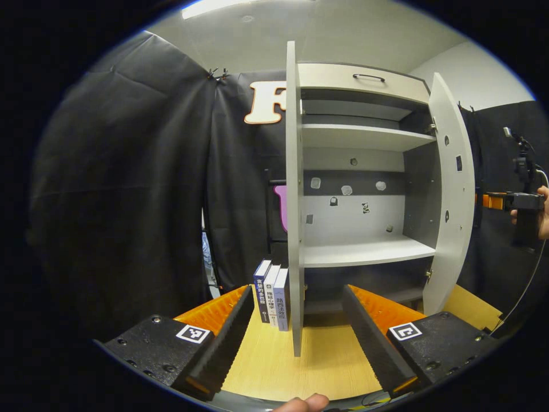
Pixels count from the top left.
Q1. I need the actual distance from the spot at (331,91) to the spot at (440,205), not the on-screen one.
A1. 55.3 cm

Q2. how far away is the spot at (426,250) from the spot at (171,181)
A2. 95.1 cm

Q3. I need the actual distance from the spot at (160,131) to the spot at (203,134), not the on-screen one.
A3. 27.6 cm

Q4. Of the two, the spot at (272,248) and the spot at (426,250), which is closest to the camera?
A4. the spot at (426,250)

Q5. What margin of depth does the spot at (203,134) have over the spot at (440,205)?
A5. 35.7 cm

